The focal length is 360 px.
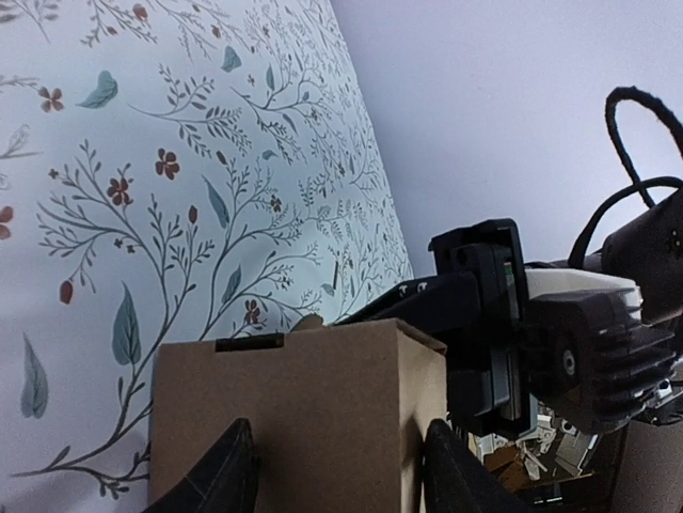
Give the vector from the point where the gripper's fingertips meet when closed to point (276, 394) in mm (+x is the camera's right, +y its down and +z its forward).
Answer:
(-20, -8, 14)

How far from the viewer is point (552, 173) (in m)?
0.62

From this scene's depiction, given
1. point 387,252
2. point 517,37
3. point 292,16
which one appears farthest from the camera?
point 517,37

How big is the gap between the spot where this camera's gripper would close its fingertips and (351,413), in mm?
9

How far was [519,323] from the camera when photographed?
0.457 feet

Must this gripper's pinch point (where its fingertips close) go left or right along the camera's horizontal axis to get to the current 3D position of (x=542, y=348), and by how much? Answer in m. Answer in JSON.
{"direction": "right", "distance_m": 0.061}

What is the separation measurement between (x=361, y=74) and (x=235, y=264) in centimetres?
62.0

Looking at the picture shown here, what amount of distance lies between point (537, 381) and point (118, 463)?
149mm

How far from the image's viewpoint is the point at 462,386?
0.439 ft

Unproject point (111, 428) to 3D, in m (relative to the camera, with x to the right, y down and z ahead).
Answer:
(-0.084, 0.065, 0.105)

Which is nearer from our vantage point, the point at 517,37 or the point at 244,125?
the point at 244,125

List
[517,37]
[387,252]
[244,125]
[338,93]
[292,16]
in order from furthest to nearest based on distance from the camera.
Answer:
1. [517,37]
2. [387,252]
3. [338,93]
4. [292,16]
5. [244,125]

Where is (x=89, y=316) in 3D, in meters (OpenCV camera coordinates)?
(-0.091, 0.024, 0.110)

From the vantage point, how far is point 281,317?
0.24m

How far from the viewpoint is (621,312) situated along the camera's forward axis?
0.209ft

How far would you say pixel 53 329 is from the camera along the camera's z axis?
9.5 cm

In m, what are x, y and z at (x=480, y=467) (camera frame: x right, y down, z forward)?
(0.031, 0.048, 0.066)

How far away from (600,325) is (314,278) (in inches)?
9.57

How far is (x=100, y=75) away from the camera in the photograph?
128mm

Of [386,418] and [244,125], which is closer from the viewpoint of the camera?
[386,418]

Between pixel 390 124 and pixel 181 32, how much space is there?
0.56 meters

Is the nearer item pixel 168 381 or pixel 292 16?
pixel 168 381

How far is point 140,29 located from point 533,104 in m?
0.68

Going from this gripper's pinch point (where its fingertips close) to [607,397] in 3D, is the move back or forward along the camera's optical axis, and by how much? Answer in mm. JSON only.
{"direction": "back", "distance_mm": 32}

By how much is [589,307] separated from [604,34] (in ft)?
2.61

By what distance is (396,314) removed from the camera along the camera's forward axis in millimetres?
137

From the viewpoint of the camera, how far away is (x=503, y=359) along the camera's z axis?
136mm
